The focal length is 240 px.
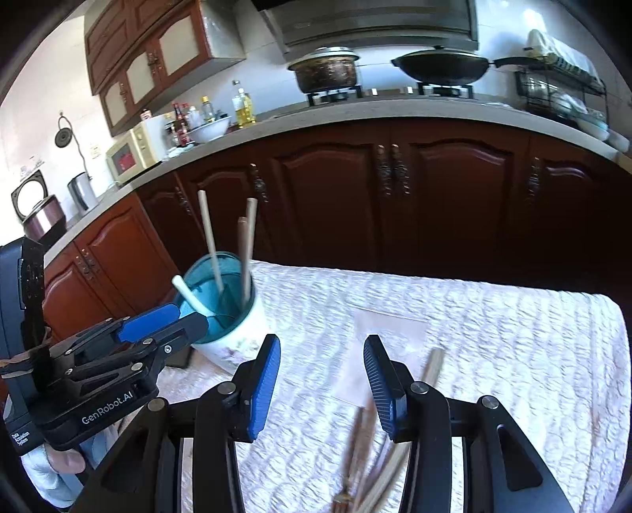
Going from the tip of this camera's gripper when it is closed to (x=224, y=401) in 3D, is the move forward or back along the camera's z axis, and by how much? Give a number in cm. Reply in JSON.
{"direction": "back", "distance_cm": 5.6}

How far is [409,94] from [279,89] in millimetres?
763

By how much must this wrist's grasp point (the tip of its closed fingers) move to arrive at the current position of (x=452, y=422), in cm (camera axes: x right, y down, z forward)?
(4.6, 1.3, -6.4)

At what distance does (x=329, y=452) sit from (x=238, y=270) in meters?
0.25

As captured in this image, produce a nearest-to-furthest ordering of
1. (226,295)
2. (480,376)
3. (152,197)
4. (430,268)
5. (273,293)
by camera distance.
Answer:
(480,376) → (226,295) → (273,293) → (430,268) → (152,197)

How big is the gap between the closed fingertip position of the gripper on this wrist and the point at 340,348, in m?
0.21

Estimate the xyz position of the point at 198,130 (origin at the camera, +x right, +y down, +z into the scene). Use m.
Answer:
(-0.439, -0.548, 0.686)

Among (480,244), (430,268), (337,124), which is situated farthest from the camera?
(430,268)

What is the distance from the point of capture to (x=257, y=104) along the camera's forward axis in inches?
40.27

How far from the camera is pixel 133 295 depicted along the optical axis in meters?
1.00

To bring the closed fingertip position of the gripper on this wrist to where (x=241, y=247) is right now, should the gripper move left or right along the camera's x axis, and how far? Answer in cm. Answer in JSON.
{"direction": "left", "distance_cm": 7.9}

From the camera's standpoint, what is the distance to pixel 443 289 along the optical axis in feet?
0.99

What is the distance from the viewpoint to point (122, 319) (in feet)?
0.49

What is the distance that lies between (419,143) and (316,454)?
673 mm

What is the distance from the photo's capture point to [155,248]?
3.634ft

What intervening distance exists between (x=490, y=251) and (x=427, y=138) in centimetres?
40.3

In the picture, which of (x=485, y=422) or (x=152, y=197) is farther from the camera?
(x=152, y=197)

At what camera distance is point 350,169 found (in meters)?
0.63

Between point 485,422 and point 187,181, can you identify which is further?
point 187,181

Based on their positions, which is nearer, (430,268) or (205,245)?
(430,268)

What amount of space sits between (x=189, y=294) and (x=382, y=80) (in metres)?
1.14

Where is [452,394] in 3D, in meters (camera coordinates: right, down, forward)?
(0.162, 0.138, 0.239)

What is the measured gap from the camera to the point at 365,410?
25.6 cm

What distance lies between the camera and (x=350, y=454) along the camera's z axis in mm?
219

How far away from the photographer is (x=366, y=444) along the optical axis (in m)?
0.22

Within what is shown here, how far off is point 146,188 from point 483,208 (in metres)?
1.36

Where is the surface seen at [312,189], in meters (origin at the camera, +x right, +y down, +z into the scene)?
(-0.018, -0.280, 0.712)
